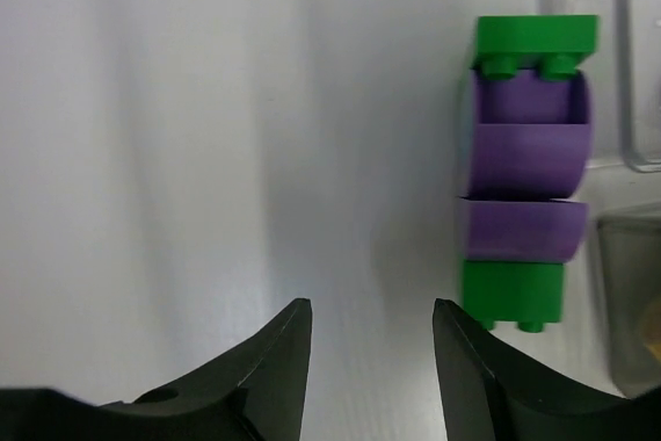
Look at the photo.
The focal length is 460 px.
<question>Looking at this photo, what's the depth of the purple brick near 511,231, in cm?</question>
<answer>12.7 centimetres</answer>
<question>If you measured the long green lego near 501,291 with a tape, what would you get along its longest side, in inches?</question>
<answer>1.2 inches</answer>
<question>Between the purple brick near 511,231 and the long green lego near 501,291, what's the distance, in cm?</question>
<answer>2.2 centimetres</answer>
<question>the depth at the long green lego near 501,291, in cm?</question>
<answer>14.0 centimetres</answer>
